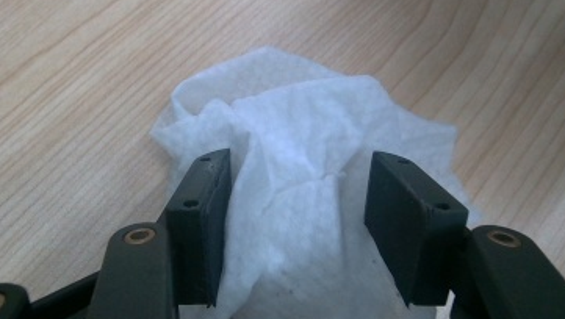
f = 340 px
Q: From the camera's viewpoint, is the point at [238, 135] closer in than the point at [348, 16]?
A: yes
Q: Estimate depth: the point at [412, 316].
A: 3.4 inches
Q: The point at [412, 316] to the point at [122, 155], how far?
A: 3.9 inches
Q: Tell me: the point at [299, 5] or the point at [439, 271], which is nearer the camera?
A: the point at [439, 271]
